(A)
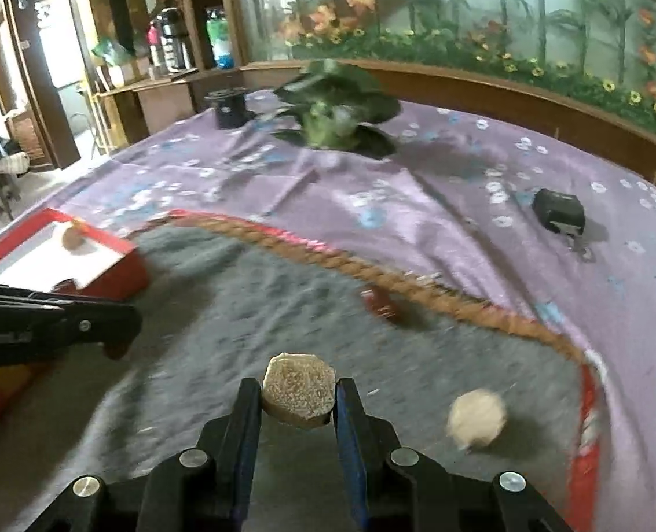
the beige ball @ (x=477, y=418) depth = 14.7 cm
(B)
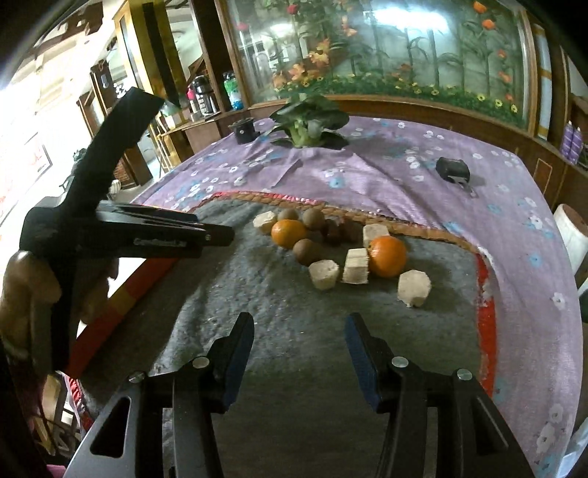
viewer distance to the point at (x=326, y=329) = 16.7 cm
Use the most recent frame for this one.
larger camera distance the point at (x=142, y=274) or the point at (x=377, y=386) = the point at (x=142, y=274)
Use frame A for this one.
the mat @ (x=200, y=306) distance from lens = 23.5 cm
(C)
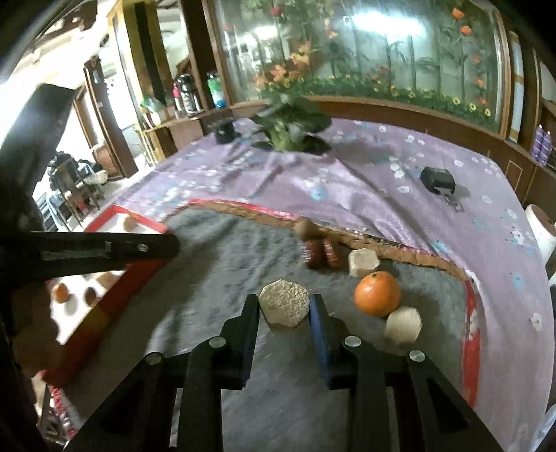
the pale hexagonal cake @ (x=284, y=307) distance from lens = 11.6 cm
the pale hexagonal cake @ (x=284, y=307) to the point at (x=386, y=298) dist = 7.5 cm
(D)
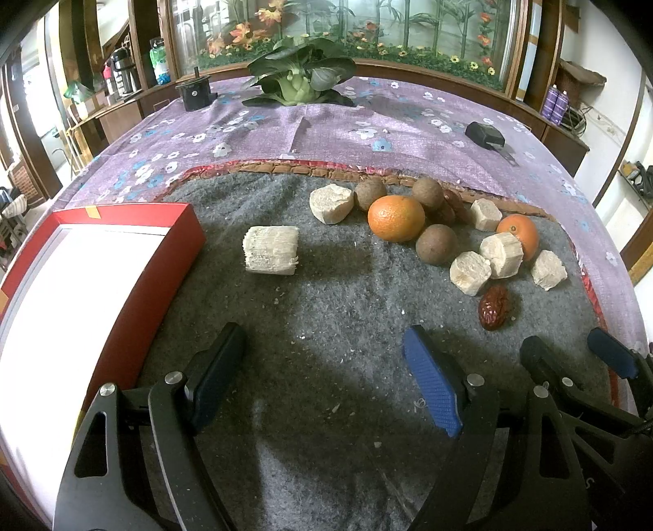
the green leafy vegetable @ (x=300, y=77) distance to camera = 27.8 cm
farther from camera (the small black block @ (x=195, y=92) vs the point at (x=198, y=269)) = the small black block @ (x=195, y=92)
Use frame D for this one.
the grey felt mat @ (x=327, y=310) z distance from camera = 12.8 cm
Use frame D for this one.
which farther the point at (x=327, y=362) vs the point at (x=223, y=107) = the point at (x=223, y=107)
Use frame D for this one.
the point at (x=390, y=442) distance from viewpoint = 8.7 cm
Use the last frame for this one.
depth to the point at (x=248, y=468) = 7.7 cm
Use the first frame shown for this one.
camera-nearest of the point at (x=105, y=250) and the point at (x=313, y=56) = the point at (x=105, y=250)
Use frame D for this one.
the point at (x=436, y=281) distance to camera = 14.0 cm
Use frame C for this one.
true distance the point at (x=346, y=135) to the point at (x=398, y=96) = 83.4 cm
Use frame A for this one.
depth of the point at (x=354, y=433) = 8.0 cm
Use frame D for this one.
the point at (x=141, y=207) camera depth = 14.4 cm
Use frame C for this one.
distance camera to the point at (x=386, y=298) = 13.5 cm
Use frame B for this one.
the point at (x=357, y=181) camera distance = 28.4 cm
